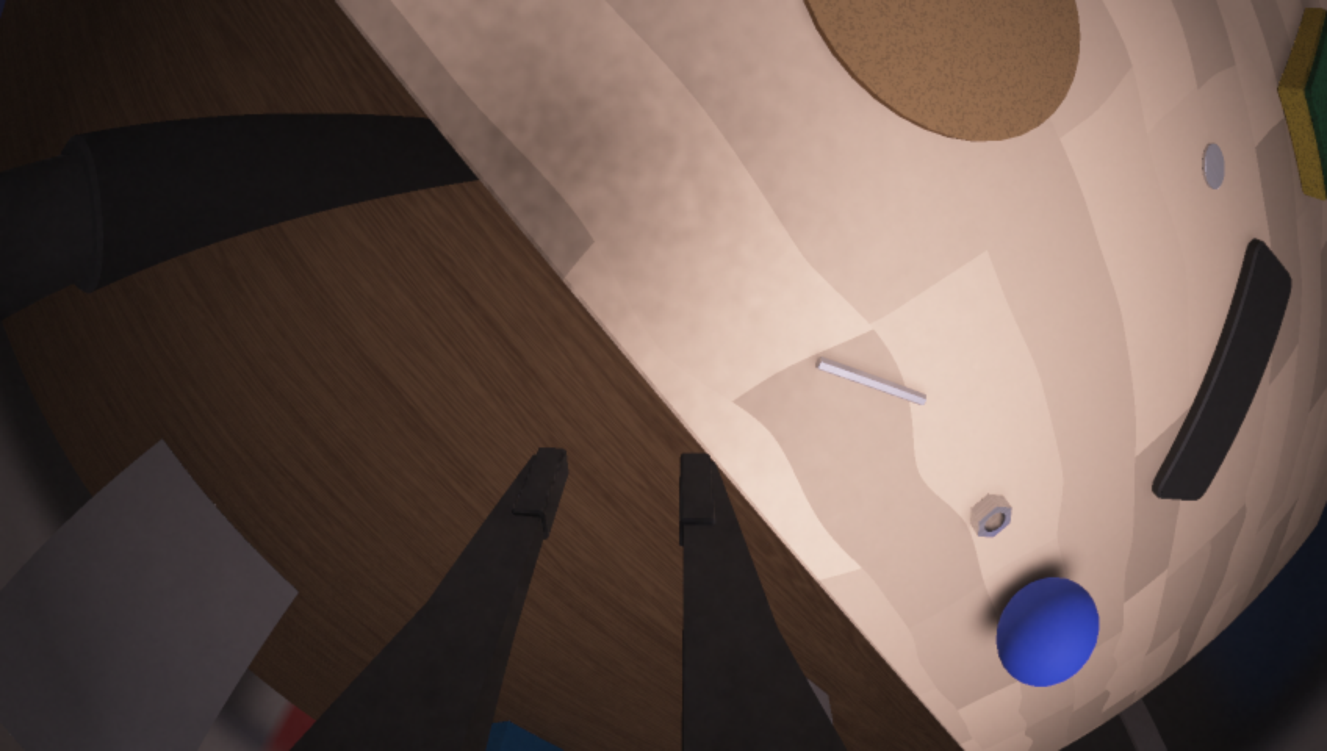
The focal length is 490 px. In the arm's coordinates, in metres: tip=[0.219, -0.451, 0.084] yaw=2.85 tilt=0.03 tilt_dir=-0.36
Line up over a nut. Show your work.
Nut: pixel (986, 510)
Going straight down, the gripper lands at: (646, 361)
Offset right in the picture ~ 0.135 m
Offset up in the picture ~ -0.056 m
Picture right, in the arm's axes = (cos(yaw), sin(yaw)) = (cos(2.85), sin(2.85)) = (-0.958, 0.287)
Picture up, in the arm's axes = (-sin(yaw), cos(yaw)) = (-0.287, -0.958)
Move = offset right * picture right + offset up * picture up = 0.135 * (-0.958, 0.287) + (-0.056) * (-0.287, -0.958) = (-0.113, 0.092) m
Goal = tip + move = (0.219, -0.451) + (-0.113, 0.092) = (0.106, -0.359) m
Length of the move = sqrt((-0.113)**2 + 0.092**2) = 0.146 m
Lined up before moving (within 0.02 m)? 0.146 >= 0.02, so no
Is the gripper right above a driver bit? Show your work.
Driver bit: pixel (869, 380)
Going straight down, the gripper lands at: (646, 361)
Offset right in the picture ~ 0.070 m
Offset up in the picture ~ -0.002 m
Picture right, in the arm's axes = (cos(yaw), sin(yaw)) = (cos(2.85), sin(2.85)) = (-0.958, 0.287)
Picture up, in the arm's axes = (-sin(yaw), cos(yaw)) = (-0.287, -0.958)
Move = offset right * picture right + offset up * picture up = 0.070 * (-0.958, 0.287) + (-0.002) * (-0.287, -0.958) = (-0.066, 0.022) m
Goal = tip + move = (0.219, -0.451) + (-0.066, 0.022) = (0.153, -0.429) m
Length of the move = sqrt((-0.066)**2 + 0.022**2) = 0.070 m
Lined up (within 0.02 m)? 0.070 >= 0.02, so no
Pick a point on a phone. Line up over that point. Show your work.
Phone: pixel (1201, 418)
Going straight down, the gripper lands at: (646, 361)
Offset right in the picture ~ 0.270 m
Offset up in the picture ~ -0.014 m
Picture right, in the arm's axes = (cos(yaw), sin(yaw)) = (cos(2.85), sin(2.85)) = (-0.958, 0.287)
Picture up, in the arm's axes = (-sin(yaw), cos(yaw)) = (-0.287, -0.958)
Move = offset right * picture right + offset up * picture up = 0.270 * (-0.958, 0.287) + (-0.014) * (-0.287, -0.958) = (-0.255, 0.091) m
Goal = tip + move = (0.219, -0.451) + (-0.255, 0.091) = (-0.036, -0.360) m
Length of the move = sqrt((-0.255)**2 + 0.091**2) = 0.271 m
Lined up before moving (within 0.02 m)? 0.271 >= 0.02, so no
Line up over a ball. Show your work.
Ball: pixel (1047, 631)
Going straight down, the gripper lands at: (646, 361)
Offset right in the picture ~ 0.181 m
Offset up in the picture ~ -0.106 m
Picture right, in the arm's axes = (cos(yaw), sin(yaw)) = (cos(2.85), sin(2.85)) = (-0.958, 0.287)
Picture up, in the arm's axes = (-sin(yaw), cos(yaw)) = (-0.287, -0.958)
Move = offset right * picture right + offset up * picture up = 0.181 * (-0.958, 0.287) + (-0.106) * (-0.287, -0.958) = (-0.143, 0.153) m
Goal = tip + move = (0.219, -0.451) + (-0.143, 0.153) = (0.076, -0.298) m
Length of the move = sqrt((-0.143)**2 + 0.153**2) = 0.209 m
Lined up before moving (within 0.02 m)? 0.209 >= 0.02, so no
